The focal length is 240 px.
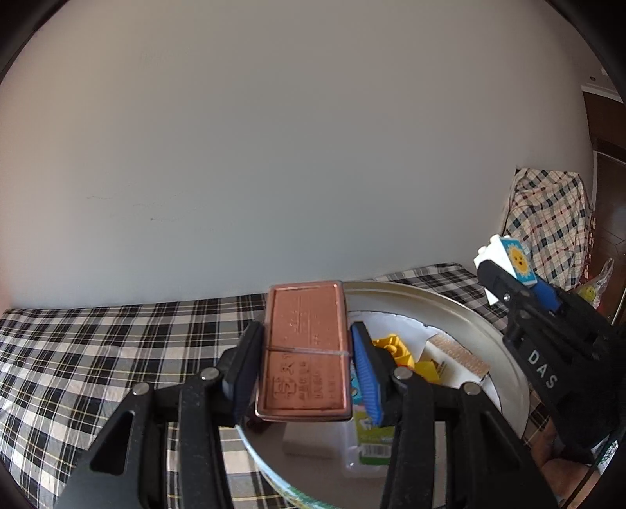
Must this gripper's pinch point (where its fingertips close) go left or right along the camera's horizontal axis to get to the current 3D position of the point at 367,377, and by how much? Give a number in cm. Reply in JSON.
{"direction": "right", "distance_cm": 2.3}

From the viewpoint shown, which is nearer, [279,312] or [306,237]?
[279,312]

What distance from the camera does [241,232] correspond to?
33.7 cm

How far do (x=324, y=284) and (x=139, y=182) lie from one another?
1.015 feet

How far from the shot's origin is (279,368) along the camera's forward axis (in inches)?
3.89

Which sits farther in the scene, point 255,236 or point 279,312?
point 255,236

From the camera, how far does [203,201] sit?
30.4 cm

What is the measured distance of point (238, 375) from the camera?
0.076m

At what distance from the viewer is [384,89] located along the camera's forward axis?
292 mm

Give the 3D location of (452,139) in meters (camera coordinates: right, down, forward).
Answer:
(0.292, -0.257, 0.361)

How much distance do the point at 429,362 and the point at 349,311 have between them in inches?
5.05

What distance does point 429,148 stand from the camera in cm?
36.0

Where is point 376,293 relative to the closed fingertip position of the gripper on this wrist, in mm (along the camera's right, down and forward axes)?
(89, -3, 160)

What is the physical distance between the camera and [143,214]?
0.925 feet

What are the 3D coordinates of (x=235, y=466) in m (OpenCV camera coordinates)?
(-0.055, 0.155, 0.133)

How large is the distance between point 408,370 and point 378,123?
0.370 metres

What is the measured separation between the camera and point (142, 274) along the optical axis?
0.313 meters

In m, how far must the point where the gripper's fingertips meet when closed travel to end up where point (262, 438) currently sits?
0.108

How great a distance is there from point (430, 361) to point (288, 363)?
7.11 inches

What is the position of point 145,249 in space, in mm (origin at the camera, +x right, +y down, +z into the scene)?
(-242, -28, 301)

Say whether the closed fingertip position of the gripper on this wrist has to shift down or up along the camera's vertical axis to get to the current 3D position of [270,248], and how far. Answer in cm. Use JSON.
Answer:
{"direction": "up", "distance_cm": 6.5}

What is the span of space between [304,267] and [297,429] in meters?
0.271

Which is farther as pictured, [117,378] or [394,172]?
[394,172]

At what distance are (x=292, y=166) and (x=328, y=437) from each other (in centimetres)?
32.2

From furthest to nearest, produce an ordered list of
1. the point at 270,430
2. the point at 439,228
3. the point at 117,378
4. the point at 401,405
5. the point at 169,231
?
the point at 439,228 → the point at 169,231 → the point at 117,378 → the point at 270,430 → the point at 401,405

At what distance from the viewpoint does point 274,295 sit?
126 mm

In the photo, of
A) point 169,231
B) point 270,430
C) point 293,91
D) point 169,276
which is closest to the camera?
point 270,430
